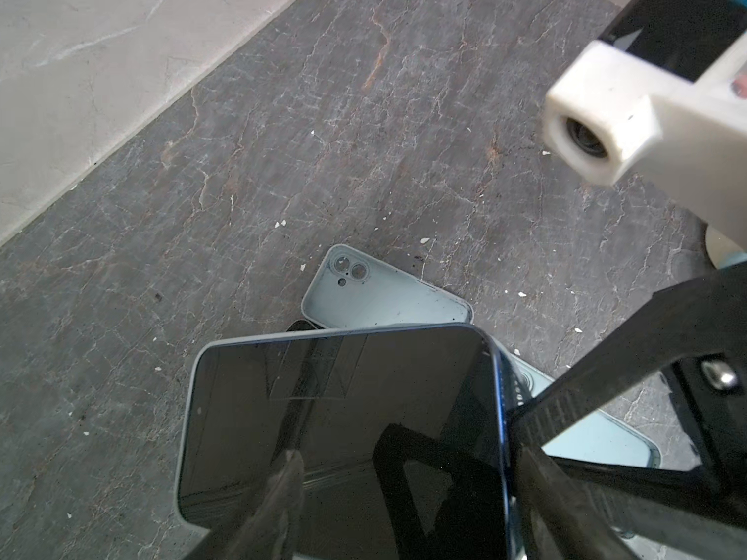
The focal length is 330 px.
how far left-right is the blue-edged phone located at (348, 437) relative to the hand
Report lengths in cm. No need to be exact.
left by 2 cm
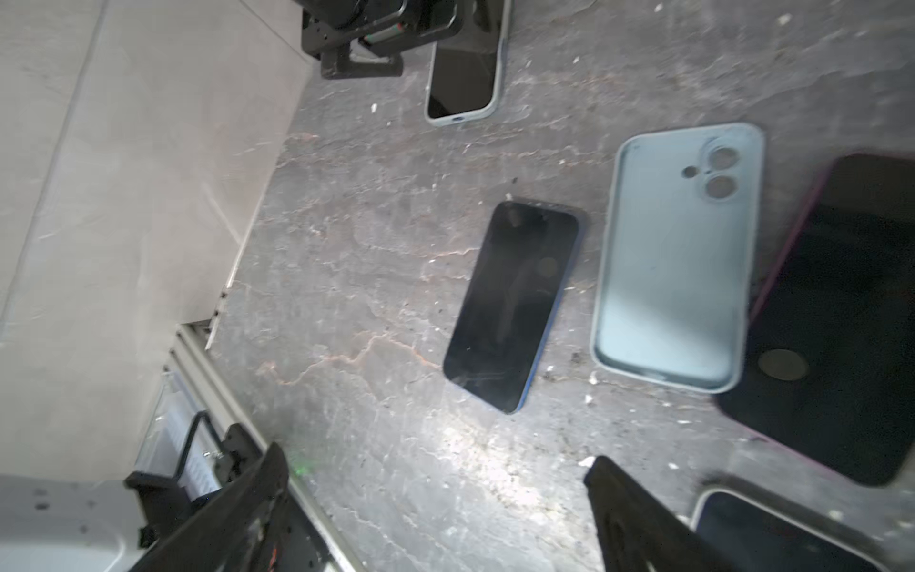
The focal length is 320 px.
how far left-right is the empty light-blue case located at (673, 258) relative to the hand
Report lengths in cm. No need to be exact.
right by 16 cm
